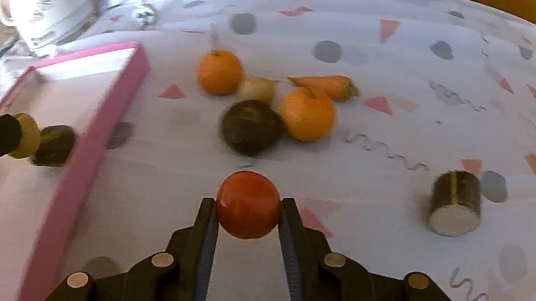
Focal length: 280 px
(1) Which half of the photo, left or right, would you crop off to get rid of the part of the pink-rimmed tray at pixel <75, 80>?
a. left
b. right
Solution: a.
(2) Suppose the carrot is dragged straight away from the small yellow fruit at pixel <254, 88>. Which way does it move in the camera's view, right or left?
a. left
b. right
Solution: b.
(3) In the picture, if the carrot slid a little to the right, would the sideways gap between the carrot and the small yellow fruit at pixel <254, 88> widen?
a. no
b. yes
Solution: b.
